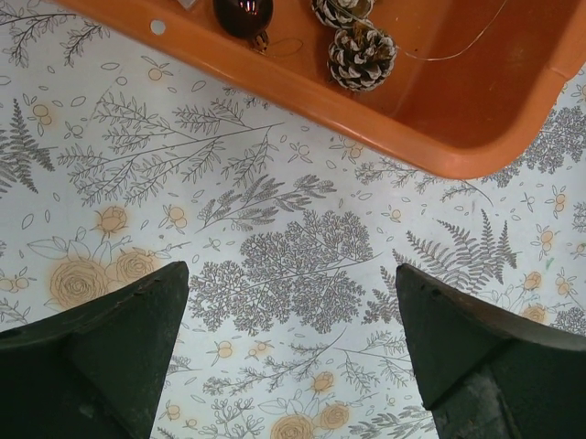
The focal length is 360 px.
Q1. Were the frosted pine cone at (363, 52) moved across to the gripper's other side, would it appear left of the gripper in the image?
A1. Yes

Q2. If I crop the image to keep only what lies left of the gripper, will the frosted pine cone still be in the crop?
A2. No

